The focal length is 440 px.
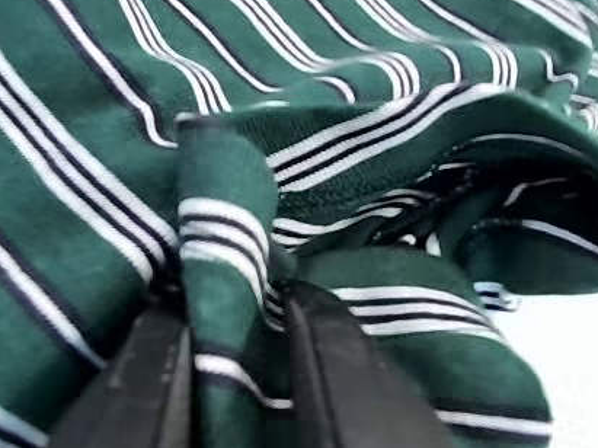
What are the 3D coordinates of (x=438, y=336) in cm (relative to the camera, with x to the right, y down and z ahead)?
(3.0, 2.4, 9.7)

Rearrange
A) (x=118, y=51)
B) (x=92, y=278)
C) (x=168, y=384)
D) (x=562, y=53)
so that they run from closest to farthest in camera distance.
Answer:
(x=168, y=384) → (x=92, y=278) → (x=118, y=51) → (x=562, y=53)

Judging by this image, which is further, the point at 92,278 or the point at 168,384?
the point at 92,278

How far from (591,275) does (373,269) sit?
0.05m

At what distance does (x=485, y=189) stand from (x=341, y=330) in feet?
0.22

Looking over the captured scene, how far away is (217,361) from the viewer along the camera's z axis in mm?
75

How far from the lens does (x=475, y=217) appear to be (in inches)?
4.87

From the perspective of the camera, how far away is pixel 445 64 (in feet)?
0.49

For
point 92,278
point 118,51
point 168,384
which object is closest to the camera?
point 168,384

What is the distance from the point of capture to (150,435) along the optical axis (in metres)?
0.06

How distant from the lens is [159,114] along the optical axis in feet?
0.36

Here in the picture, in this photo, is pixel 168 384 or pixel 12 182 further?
pixel 12 182

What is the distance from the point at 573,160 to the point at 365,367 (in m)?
0.08

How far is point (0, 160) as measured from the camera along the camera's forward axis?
93 mm

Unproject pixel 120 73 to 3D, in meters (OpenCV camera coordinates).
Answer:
(-0.045, -0.038, 0.110)

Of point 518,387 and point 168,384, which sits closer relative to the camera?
point 168,384

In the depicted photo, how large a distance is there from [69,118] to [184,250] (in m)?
0.05

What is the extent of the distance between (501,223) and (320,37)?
8.5cm

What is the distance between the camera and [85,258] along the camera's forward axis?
0.09 meters

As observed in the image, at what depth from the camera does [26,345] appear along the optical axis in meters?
0.08

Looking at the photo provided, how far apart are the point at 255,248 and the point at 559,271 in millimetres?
83

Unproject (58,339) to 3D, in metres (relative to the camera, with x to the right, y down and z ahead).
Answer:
(-0.046, 0.022, 0.082)

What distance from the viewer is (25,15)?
0.354 feet
